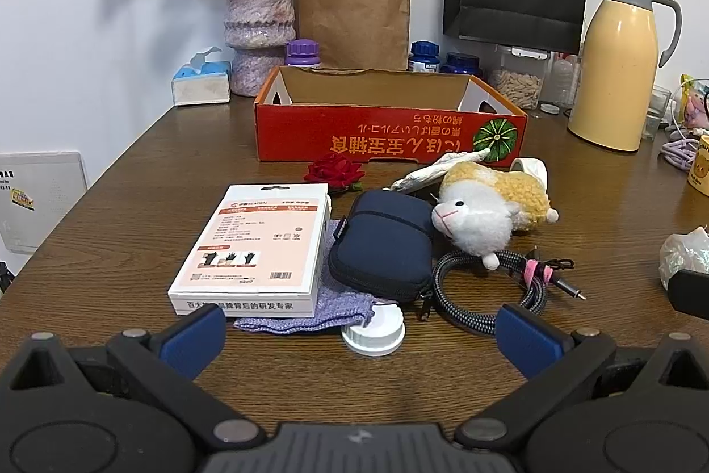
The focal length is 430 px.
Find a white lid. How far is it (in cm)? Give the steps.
Position in the image: (373, 333)
Edge pixels: (353, 351), (402, 314)
Span in the image = √((402 − 353)² + (351 − 314)²) = 61 px
Physical span ≈ 3.8 cm
Depth = focal length × physical span ÷ span in the image = 430 × 3.8 ÷ 61 = 26.8 cm
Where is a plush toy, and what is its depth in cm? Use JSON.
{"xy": [484, 208], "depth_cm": 30.2}
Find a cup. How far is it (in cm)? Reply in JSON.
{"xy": [533, 170], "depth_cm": 39.4}
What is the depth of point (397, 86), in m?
0.67
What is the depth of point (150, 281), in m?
0.29
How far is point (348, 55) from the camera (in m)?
0.74
